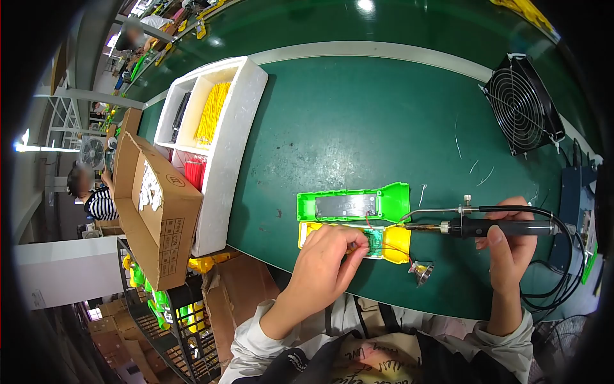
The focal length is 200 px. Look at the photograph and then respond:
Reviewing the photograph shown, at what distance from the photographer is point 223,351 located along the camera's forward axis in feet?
1.227

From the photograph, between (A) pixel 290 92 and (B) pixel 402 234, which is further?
(A) pixel 290 92

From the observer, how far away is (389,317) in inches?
12.72

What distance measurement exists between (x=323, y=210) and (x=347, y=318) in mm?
251

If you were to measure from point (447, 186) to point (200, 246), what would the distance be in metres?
0.416

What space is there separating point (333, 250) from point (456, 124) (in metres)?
0.256

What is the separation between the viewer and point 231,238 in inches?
14.84

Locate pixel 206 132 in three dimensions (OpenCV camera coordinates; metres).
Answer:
(-0.214, -0.153, 0.339)

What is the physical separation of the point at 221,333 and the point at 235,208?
323 millimetres

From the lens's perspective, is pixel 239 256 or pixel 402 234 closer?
pixel 402 234

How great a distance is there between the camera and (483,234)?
0.122 m

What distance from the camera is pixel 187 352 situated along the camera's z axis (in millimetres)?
307

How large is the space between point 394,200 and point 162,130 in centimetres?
57.3

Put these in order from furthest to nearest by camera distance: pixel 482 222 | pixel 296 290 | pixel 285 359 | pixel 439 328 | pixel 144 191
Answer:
1. pixel 144 191
2. pixel 439 328
3. pixel 285 359
4. pixel 296 290
5. pixel 482 222

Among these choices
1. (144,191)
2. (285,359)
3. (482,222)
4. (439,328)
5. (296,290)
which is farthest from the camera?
(144,191)

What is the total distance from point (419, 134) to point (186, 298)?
559mm

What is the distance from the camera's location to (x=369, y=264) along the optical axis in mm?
276

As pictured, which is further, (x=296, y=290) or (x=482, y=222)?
(x=296, y=290)

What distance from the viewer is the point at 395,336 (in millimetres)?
256

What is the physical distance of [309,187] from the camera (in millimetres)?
306

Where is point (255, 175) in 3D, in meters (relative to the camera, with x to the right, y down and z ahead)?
(-0.102, -0.058, 0.348)

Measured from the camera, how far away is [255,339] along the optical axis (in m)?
0.266

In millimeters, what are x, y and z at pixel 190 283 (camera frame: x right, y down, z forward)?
(-293, 187, 384)
